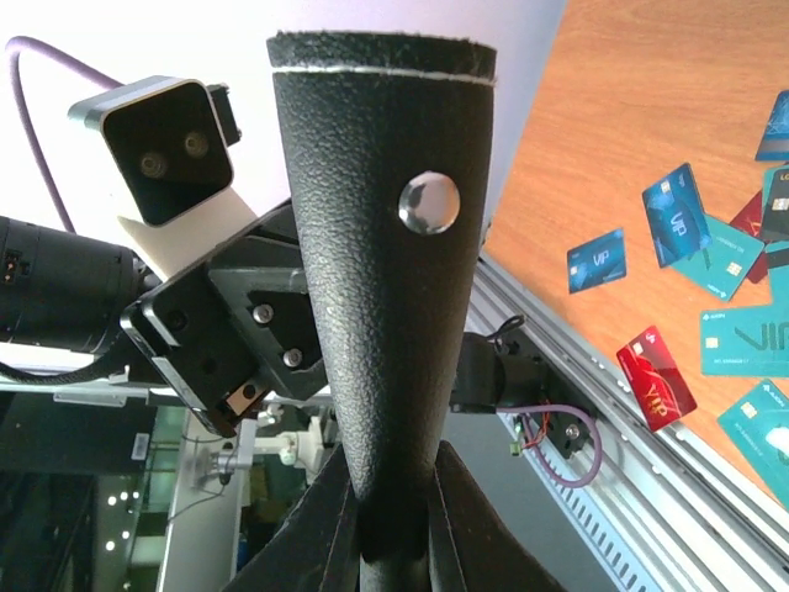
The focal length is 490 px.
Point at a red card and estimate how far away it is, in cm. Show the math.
Pixel: (663, 397)
Edge pixels: (633, 340), (675, 420)
Span in the image = √((675 - 633)² + (420 - 340)²) = 90 px
True span ≈ 8.2 cm
Distance from the camera = focal length × true span / span in the image = 490 × 8.2 / 90 = 44.6 cm
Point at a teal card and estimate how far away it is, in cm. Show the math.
Pixel: (716, 268)
Edge pixels: (699, 285), (736, 230)
Span in the image = √((736 - 699)² + (285 - 230)²) = 66 px
True span ≈ 5.2 cm
Distance from the camera = focal length × true span / span in the image = 490 × 5.2 / 66 = 38.6 cm
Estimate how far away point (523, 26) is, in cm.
70.0
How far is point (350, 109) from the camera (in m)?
0.047
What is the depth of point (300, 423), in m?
1.559
